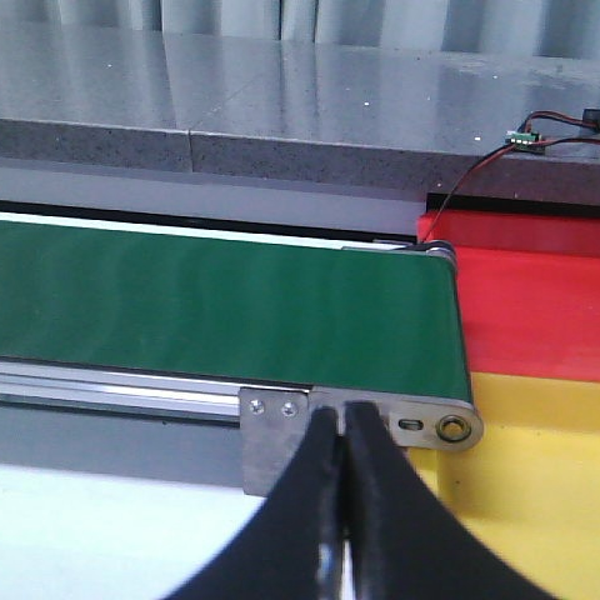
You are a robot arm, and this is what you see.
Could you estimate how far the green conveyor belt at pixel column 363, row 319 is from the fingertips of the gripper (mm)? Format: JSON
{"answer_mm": 229}
